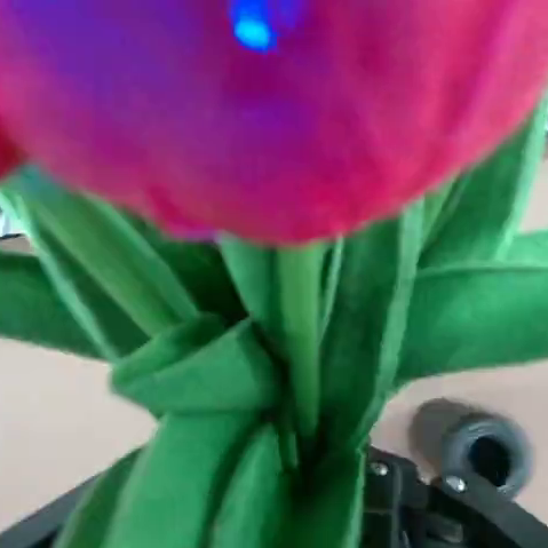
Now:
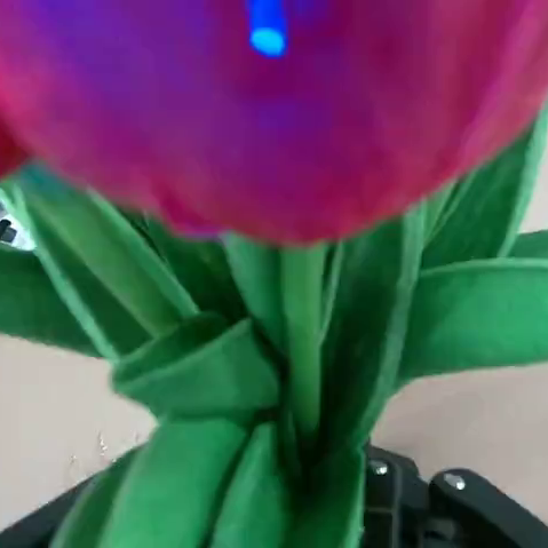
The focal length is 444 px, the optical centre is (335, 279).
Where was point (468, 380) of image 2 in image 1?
[546, 375]
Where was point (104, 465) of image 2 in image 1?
hidden
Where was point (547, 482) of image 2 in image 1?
out of view
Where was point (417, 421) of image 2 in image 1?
[501, 395]
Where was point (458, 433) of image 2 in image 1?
[529, 411]
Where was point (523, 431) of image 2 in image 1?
out of view
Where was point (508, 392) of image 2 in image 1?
out of view
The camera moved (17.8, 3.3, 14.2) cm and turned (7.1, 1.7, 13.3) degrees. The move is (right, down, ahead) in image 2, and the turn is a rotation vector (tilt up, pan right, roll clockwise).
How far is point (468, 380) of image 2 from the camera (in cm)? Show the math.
Match in image 1: (546, 375)
Lens distortion: small
Without the rotation = (546, 375) rotated by (-7.1, -1.7, -13.3) degrees = (559, 381)
Shift in x = 559 − 468 = 91 px
Pixels from centre = 559 − 335 = 224 px
Depth = (focal length × move right − pixels from centre × move ahead) / shift = (444 × 17.8 − 224 × 14.2) / 91 = (7903.2 − 3180.8) / 91 = 4722.4 / 91 = 51.9 cm
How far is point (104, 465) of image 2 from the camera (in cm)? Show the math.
Match in image 1: hidden, so can't triangulate
Depth by eye ≈ 48.3 cm
